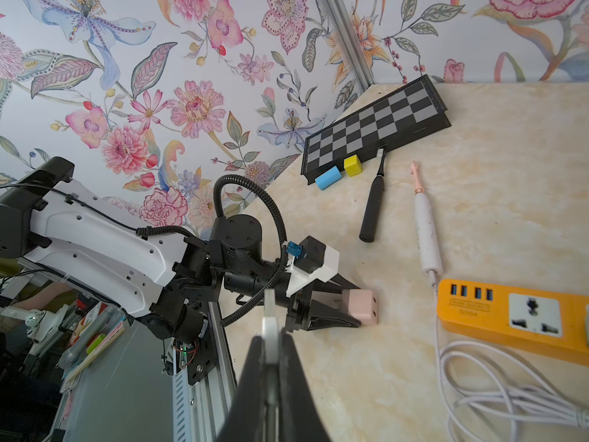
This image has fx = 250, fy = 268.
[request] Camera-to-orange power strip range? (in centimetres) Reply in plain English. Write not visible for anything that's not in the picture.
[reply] 27.1cm, roughly.
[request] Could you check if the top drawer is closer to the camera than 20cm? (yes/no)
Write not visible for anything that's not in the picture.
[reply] not visible
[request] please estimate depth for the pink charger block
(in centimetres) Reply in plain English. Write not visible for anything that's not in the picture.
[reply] Approximately 35.8cm.
